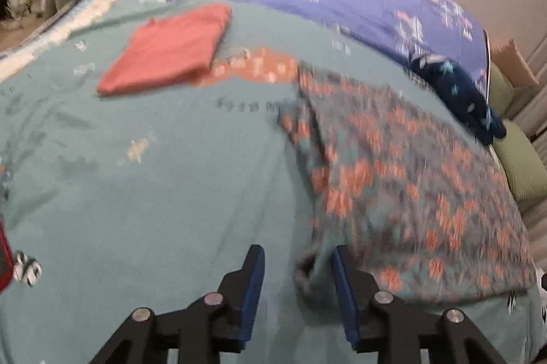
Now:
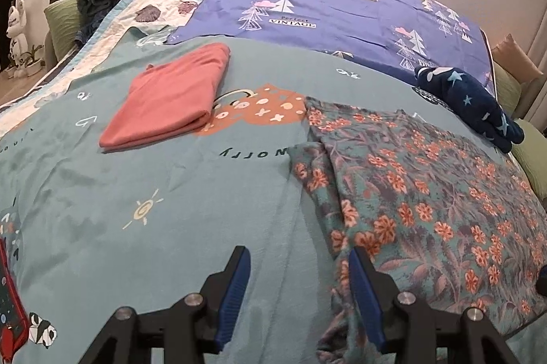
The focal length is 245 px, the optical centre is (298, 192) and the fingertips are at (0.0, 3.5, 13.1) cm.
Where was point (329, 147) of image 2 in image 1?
[316, 105]
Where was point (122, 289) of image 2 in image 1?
[112, 223]
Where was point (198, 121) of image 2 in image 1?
[195, 73]
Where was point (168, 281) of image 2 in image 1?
[158, 215]
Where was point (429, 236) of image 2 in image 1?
[401, 192]
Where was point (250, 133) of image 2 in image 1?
[244, 88]
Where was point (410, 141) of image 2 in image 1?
[391, 113]
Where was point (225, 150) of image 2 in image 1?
[219, 101]
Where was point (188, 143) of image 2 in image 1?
[185, 92]
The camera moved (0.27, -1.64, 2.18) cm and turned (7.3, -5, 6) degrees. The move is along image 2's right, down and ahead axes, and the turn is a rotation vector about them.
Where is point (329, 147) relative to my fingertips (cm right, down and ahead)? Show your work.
Match in image 1: (316, 105)
Lens distortion: too large to triangulate
Estimated depth: about 19.1 cm
Right of the camera = (x - centre x) * depth / focal length = (329 - 298) * 19.1 / 245 = 2.4 cm
Down from the camera = (y - centre y) * depth / focal length = (147 - 192) * 19.1 / 245 = -3.5 cm
From the fingertips = (right, down, depth) - fingertips = (2.4, -3.5, 19.1) - (0.0, 3.5, 13.1) = (2.4, -7.0, 6.0) cm
Between the fingers? no
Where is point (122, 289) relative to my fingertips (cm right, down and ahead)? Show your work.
Match in image 1: (112, 223)
Lens distortion: too large to triangulate
Estimated depth: about 13.8 cm
Right of the camera: about -13.2 cm
Down from the camera: about 7.3 cm
From the fingertips = (right, down, depth) - fingertips = (-13.2, 7.3, 13.8) - (0.0, 3.5, 13.1) = (-13.2, 3.8, 0.7) cm
Between the fingers? no
